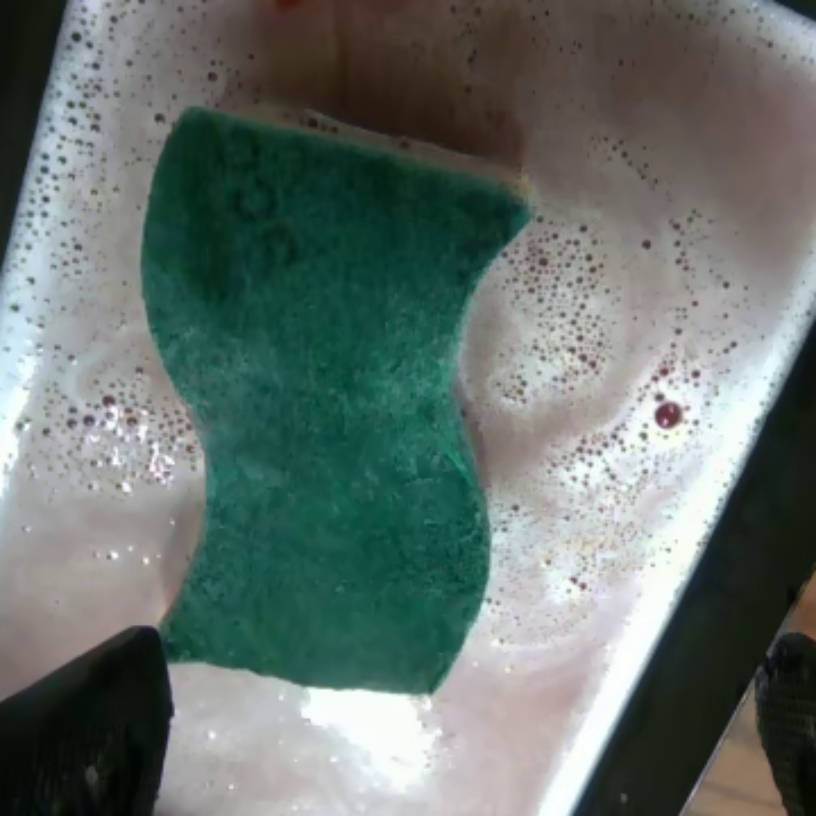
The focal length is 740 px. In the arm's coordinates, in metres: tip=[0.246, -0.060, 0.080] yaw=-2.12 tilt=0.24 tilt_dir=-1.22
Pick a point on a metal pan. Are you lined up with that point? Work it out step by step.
Metal pan: at (801, 454)
Spot straight below the gripper: (412, 491)
Gap right in the picture ≈ 0.103 m
Gap up in the picture ≈ -0.003 m
Picture right, in the arm's axes = (cos(yaw), sin(yaw)) = (cos(-2.12), sin(-2.12)) = (-0.522, -0.853)
Picture up, in the arm's axes = (-sin(yaw), cos(yaw)) = (0.853, -0.522)
Move = gap right × picture right + gap up × picture up = 0.103 × (-0.522, -0.853) + (-0.003) × (0.853, -0.522) = (-0.056, -0.086) m
Target = tip + move = (0.246, -0.060) + (-0.056, -0.086) = (0.190, -0.146) m
Length of the move = √((-0.056)² + (-0.086)²) = 0.103 m
Lined up (within 0.02 m)? 0.103 ≥ 0.02, so no
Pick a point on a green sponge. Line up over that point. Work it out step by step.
Green sponge: at (329, 409)
Spot straight below the gripper: (412, 491)
Gap right in the picture ≈ -0.017 m
Gap up in the picture ≈ 0.019 m
Picture right, in the arm's axes = (cos(yaw), sin(yaw)) = (cos(-2.12), sin(-2.12)) = (-0.522, -0.853)
Picture up, in the arm's axes = (-sin(yaw), cos(yaw)) = (0.853, -0.522)
Move = gap right × picture right + gap up × picture up = -0.017 × (-0.522, -0.853) + 0.019 × (0.853, -0.522) = (0.025, 0.005) m
Target = tip + move = (0.246, -0.060) + (0.025, 0.005) = (0.271, -0.055) m
Length of the move = √(0.025² + 0.005²) = 0.025 m
Lined up to begin with (within 0.02 m)? 0.025 ≥ 0.02, so no
